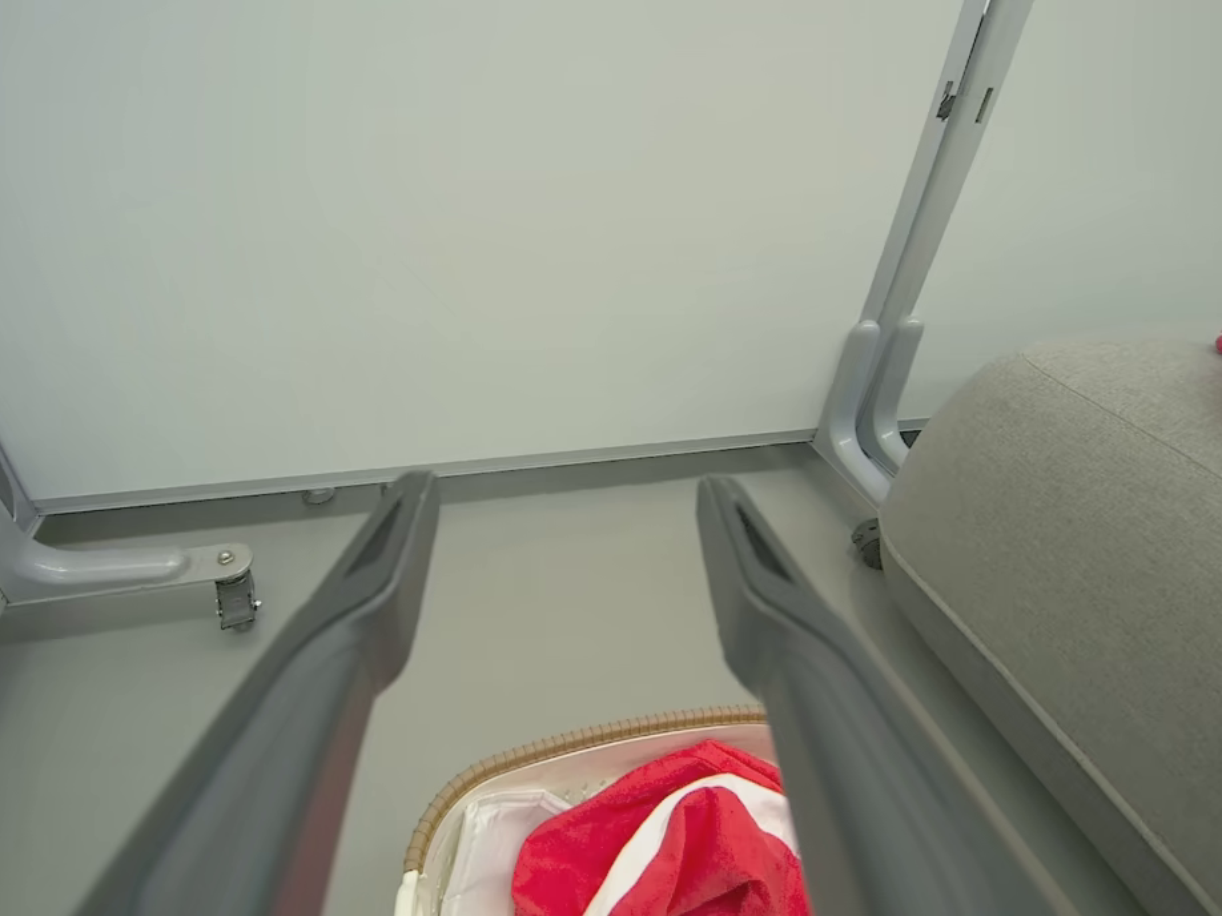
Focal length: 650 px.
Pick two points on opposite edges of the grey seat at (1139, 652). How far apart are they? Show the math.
Physical size: about 43.8 cm
Endpoints: (1139, 344), (1139, 900)
Size in the image = 900 - 344 = 556 px
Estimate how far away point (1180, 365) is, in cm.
48.6
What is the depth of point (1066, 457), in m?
0.489
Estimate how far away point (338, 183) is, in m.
0.605
